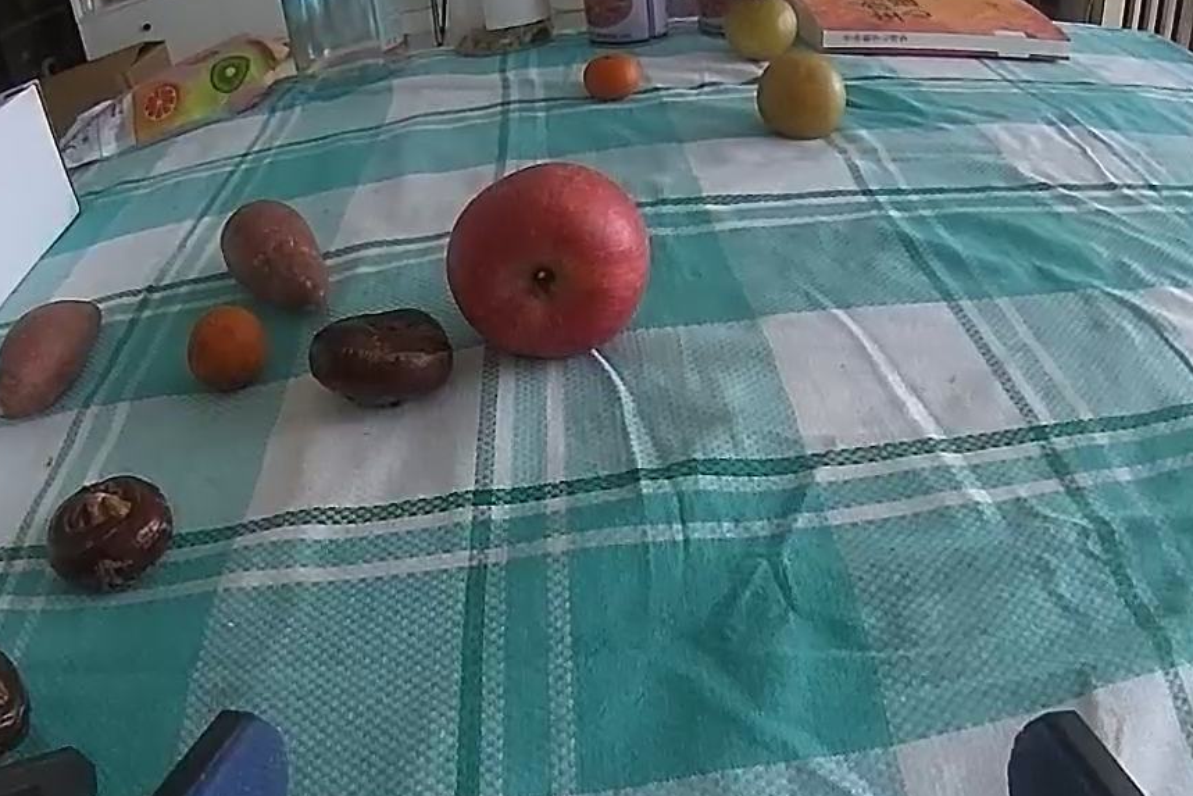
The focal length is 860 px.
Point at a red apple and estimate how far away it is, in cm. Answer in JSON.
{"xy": [549, 252], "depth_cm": 26.6}
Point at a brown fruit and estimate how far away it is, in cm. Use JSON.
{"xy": [47, 346], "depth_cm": 29.4}
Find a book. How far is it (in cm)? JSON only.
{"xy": [850, 13], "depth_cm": 55.7}
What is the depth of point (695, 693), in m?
0.199
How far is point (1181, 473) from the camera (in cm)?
24.0
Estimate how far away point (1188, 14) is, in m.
1.653
